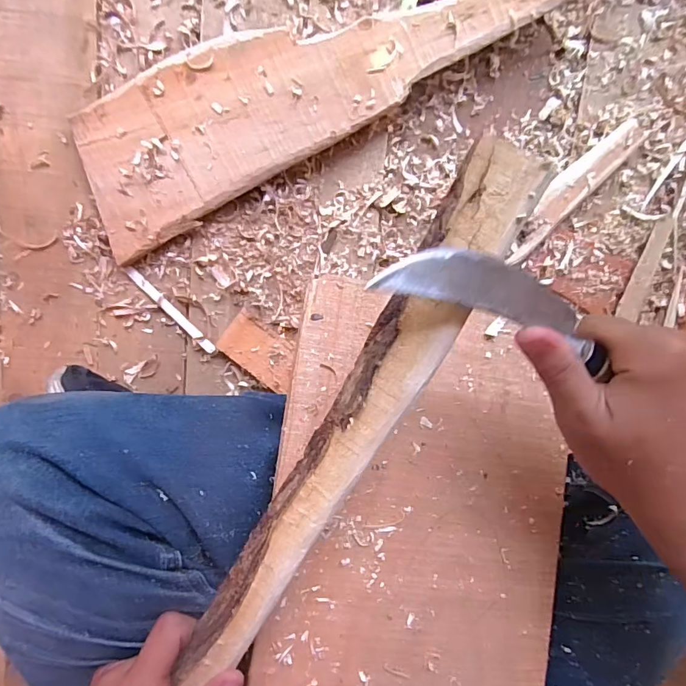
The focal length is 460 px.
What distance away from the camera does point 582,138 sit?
0.49 m

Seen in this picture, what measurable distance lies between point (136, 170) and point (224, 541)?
33.4cm

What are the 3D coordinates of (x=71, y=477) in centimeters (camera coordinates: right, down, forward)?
(-14.2, 7.2, 23.1)

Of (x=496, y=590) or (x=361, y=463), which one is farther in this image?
(x=496, y=590)

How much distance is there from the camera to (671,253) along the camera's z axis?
494mm

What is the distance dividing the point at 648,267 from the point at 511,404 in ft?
0.89

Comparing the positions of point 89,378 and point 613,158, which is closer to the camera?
point 89,378

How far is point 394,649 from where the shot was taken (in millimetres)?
270

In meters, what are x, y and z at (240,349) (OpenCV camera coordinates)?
(-0.100, 0.011, 0.449)

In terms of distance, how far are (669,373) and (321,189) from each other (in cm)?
35.1

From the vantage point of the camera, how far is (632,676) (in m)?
0.31

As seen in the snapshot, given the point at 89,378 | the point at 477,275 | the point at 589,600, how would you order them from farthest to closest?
the point at 89,378 → the point at 589,600 → the point at 477,275

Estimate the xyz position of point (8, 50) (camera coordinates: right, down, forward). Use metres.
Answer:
(-0.287, -0.242, 0.436)

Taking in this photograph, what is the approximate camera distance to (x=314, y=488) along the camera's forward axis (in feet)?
0.73

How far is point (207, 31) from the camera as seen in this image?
458 millimetres

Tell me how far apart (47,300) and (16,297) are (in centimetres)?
2.8

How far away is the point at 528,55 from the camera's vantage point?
493mm

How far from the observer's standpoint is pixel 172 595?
9.64 inches

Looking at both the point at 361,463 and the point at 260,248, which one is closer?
the point at 361,463

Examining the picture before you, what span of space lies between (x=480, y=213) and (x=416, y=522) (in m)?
0.19

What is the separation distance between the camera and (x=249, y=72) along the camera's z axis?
1.425 ft

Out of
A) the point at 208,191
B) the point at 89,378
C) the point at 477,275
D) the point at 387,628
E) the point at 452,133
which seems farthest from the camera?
the point at 452,133

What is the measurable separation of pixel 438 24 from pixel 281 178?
7.18 inches
